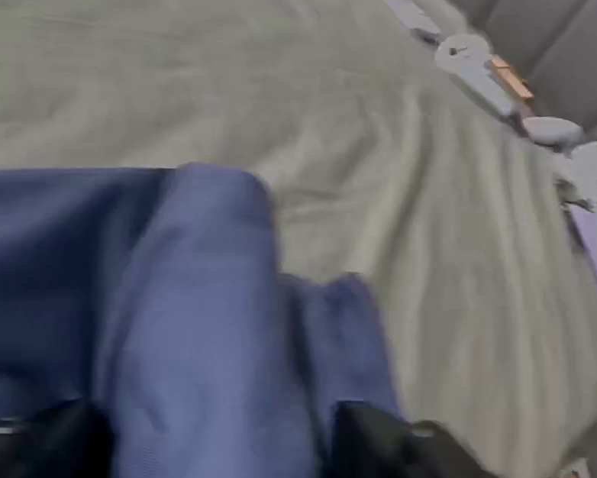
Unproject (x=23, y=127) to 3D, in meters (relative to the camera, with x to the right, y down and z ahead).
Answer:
(-0.133, -0.054, 0.178)

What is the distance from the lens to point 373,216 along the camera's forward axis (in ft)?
0.910

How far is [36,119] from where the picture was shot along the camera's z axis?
0.604ft

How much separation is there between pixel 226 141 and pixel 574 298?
1.187 feet

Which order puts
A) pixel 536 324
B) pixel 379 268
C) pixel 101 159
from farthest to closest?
pixel 536 324 > pixel 379 268 > pixel 101 159

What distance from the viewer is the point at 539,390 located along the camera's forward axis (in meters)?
0.275

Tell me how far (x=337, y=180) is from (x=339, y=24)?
28.2cm

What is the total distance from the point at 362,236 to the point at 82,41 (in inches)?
8.50

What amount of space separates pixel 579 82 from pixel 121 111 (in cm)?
72.1

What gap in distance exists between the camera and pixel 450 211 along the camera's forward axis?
0.334 meters

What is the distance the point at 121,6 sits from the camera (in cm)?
28.0

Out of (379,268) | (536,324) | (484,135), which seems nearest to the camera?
(379,268)

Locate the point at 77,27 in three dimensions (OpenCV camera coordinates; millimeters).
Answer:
(-143, -143, 241)

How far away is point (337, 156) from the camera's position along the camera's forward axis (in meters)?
0.299

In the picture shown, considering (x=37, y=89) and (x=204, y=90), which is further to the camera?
(x=204, y=90)

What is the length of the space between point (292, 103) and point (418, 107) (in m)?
0.176

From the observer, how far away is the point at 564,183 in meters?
0.526

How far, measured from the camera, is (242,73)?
0.993ft

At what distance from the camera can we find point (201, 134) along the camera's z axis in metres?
0.241

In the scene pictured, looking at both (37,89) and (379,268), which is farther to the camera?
(379,268)

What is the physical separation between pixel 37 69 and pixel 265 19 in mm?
244

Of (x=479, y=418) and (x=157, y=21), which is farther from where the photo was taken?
(x=157, y=21)

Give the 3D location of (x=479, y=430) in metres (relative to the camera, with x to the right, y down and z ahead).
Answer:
(0.108, 0.110, 0.227)
